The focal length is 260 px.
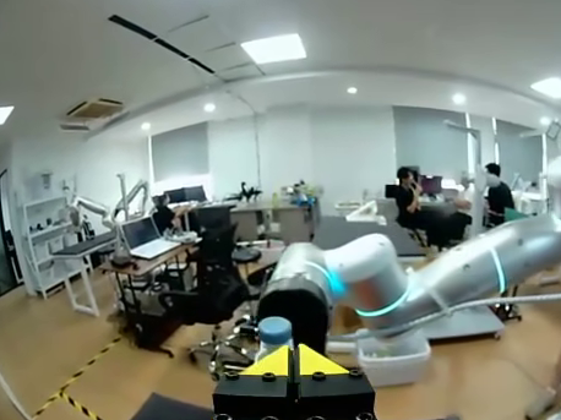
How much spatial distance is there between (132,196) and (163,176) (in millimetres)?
3130

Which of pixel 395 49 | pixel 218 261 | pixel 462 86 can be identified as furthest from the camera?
pixel 462 86

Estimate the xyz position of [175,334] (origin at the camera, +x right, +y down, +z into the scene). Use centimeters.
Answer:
(-90.7, 102.6, 189.4)

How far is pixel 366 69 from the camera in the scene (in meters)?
2.90

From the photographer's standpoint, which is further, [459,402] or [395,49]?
[395,49]

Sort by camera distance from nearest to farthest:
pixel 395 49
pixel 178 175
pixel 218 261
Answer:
pixel 218 261 < pixel 395 49 < pixel 178 175

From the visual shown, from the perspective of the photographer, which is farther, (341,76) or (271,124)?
(271,124)

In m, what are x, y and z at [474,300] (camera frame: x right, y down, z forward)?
(0.294, 0.125, 0.294)

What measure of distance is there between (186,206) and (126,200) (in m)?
2.57

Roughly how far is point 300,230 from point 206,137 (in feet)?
10.41

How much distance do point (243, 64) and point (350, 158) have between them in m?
2.71

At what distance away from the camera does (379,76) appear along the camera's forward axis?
2.98 meters

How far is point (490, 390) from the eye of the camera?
0.89 metres

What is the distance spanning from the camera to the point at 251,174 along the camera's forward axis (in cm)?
521.2

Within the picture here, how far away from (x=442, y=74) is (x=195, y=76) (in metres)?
3.21

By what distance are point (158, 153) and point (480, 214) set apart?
6153 millimetres

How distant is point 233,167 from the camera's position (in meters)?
5.28

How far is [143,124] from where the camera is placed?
4336 millimetres

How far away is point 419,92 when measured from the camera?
3420 mm

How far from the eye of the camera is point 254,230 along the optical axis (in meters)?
3.81

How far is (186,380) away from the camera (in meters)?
1.36

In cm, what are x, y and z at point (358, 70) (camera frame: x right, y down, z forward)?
(96.3, -185.0, 292.7)
